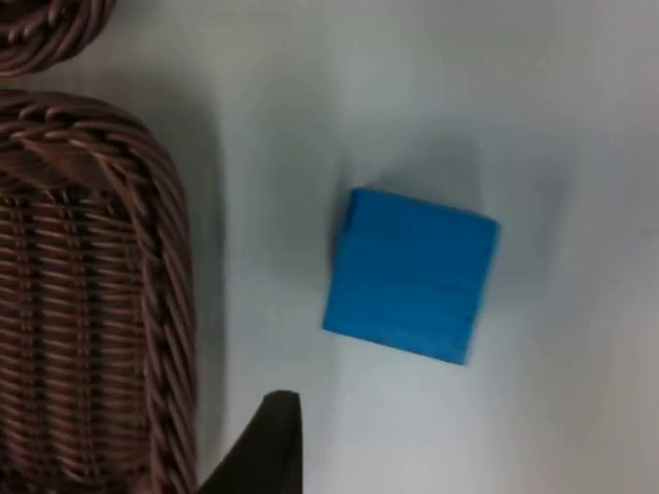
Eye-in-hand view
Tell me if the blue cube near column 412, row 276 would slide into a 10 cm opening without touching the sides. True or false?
true
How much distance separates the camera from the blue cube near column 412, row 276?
8.2 in
